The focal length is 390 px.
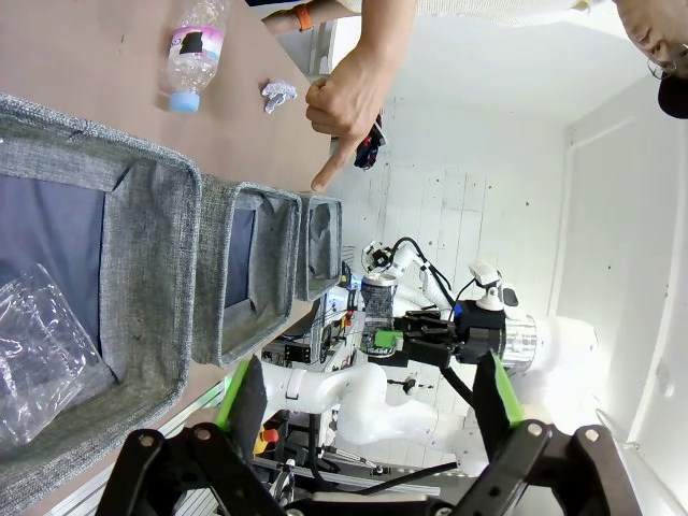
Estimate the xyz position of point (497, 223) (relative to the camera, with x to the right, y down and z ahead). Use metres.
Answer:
(1.503, -0.411, 3.711)

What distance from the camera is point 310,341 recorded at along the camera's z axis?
210.8 centimetres

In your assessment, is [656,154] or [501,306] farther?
[656,154]

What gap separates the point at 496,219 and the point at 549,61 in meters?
1.764

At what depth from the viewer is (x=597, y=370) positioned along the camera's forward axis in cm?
258.3

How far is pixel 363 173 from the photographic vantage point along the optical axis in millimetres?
3859

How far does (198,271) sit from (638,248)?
283.0 cm

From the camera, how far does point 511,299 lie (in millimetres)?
541

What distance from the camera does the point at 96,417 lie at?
258 mm

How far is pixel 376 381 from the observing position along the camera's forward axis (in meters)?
0.974

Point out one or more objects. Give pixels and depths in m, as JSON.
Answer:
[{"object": "worktop", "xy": [98, 55], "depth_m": 0.255}]

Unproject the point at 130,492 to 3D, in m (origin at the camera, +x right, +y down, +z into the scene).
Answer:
(-0.051, 0.054, 0.070)

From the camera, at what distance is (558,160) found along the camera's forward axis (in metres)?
3.534

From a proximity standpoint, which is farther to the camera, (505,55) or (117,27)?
(505,55)

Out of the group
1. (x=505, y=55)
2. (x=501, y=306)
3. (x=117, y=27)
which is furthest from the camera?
(x=505, y=55)

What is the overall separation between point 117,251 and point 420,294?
2.204 metres

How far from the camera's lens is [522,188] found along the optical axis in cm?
363.6

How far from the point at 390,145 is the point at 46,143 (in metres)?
3.817
